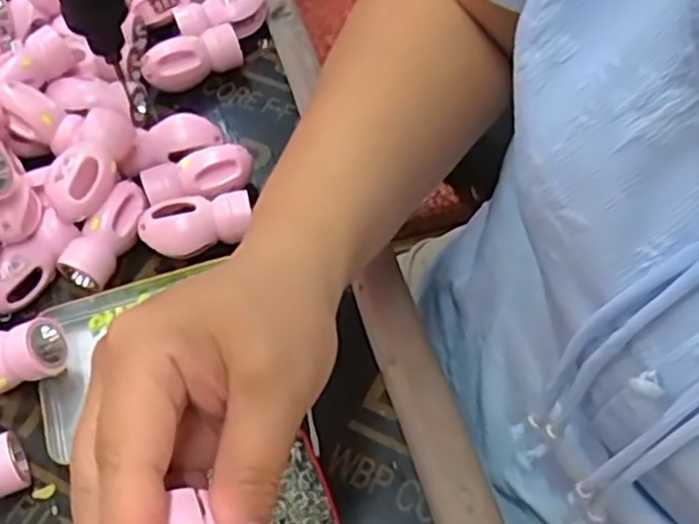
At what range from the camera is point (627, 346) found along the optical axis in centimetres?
24.5

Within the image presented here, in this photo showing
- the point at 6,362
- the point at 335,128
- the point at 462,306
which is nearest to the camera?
the point at 335,128

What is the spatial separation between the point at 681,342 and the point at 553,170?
0.071m

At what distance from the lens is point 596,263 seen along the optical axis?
0.249 meters

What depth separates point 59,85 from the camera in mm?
486

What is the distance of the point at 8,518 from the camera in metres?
0.360

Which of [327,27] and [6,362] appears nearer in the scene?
[6,362]

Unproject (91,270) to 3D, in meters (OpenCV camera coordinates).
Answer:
(-0.147, 0.005, 0.412)

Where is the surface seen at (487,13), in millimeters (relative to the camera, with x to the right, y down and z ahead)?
(70, -127, 387)

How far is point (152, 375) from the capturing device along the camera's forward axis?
227 millimetres

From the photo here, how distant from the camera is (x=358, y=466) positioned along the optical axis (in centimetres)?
37.1

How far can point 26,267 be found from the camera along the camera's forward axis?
0.414 metres

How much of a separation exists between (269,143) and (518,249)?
19.8 cm

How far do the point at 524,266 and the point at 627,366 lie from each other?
120mm

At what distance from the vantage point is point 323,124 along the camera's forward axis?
33.8cm

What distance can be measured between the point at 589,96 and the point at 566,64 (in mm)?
18

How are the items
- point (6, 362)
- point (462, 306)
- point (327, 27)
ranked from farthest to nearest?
point (327, 27) → point (462, 306) → point (6, 362)

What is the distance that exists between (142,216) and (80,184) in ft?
0.126

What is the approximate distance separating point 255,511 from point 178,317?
0.069 m

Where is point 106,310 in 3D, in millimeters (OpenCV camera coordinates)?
(-141, 28, 420)

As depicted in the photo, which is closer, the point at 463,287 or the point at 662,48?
the point at 662,48

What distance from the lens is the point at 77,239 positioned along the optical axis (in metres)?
0.413

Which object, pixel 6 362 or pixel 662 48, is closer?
pixel 662 48
